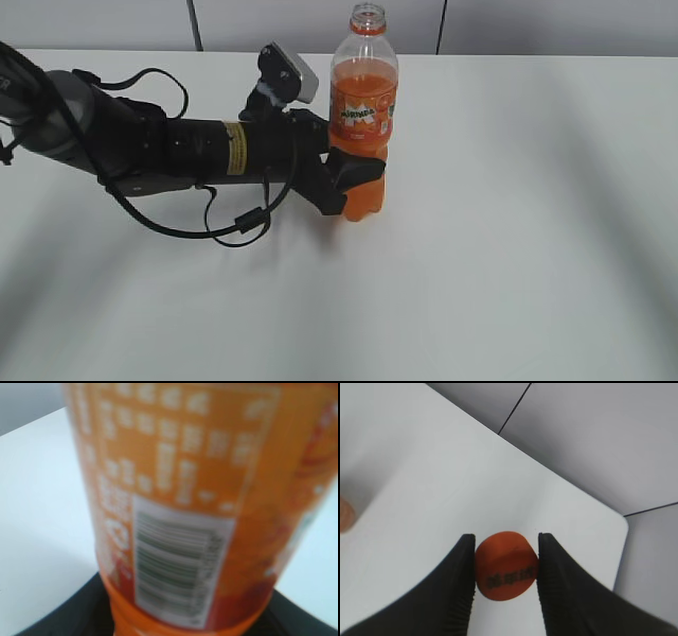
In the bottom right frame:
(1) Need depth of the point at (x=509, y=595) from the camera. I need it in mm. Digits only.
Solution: 112
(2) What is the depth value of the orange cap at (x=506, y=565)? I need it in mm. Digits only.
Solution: 108
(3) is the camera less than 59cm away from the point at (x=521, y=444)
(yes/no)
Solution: no
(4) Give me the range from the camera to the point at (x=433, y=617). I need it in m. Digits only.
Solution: 0.062
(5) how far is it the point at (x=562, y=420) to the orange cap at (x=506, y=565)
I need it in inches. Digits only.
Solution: 21.6
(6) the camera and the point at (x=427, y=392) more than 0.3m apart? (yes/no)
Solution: yes
